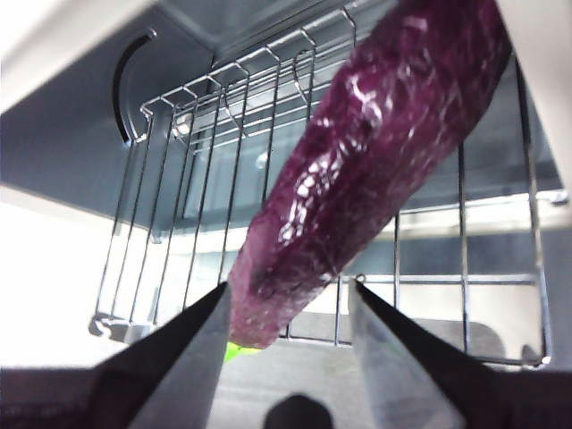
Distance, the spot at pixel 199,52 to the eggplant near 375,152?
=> 27.7 cm
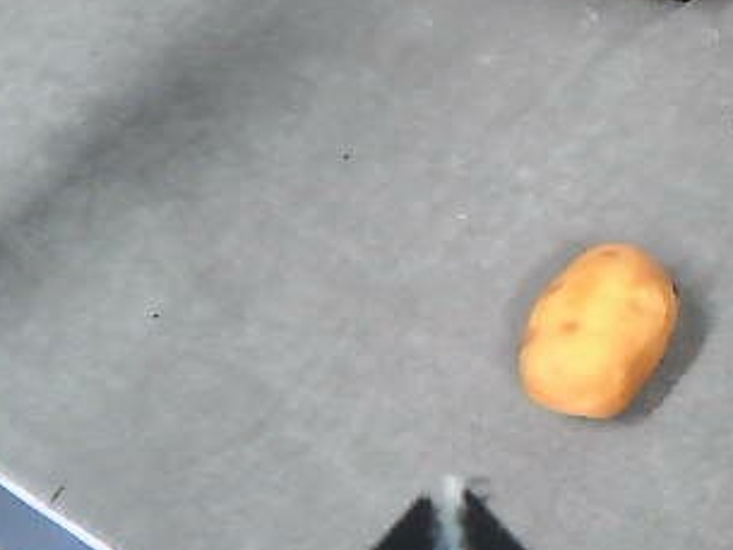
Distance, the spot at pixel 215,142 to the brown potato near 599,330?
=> 30.1 cm
